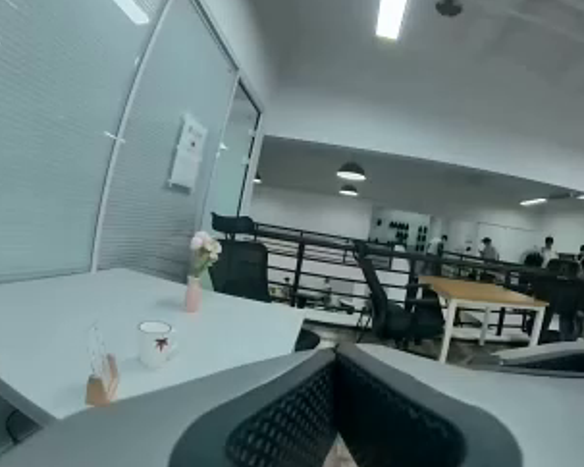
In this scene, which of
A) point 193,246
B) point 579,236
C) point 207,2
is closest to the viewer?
point 193,246

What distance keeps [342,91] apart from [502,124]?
2218 mm

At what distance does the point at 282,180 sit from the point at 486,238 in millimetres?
3620

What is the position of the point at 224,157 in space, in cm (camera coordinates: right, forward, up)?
(-66.3, 275.4, 72.3)

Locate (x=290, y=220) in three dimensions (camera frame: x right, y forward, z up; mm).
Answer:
(-36, 4823, 204)

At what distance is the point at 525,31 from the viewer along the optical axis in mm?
2271

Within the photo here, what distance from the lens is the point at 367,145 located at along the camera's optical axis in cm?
335.9

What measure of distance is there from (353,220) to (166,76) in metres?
3.604

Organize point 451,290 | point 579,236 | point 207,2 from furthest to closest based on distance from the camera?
point 579,236, point 451,290, point 207,2

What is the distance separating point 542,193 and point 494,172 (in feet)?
7.071

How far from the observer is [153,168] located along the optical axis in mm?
1691

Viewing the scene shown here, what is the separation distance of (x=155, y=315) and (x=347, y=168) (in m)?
3.913

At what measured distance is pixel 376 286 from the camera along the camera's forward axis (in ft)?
8.627

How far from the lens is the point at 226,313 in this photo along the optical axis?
3.877 ft

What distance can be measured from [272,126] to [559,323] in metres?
3.888

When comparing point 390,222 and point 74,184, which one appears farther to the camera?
point 390,222

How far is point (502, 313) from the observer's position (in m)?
3.125

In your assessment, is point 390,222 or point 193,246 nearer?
point 193,246

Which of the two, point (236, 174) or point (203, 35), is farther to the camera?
point (236, 174)

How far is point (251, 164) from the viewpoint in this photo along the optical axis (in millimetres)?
3459

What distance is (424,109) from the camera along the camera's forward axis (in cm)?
322.7

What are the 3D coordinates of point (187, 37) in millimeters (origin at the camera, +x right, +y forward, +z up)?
(-721, 1629, 1240)

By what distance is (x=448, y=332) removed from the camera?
2209 mm
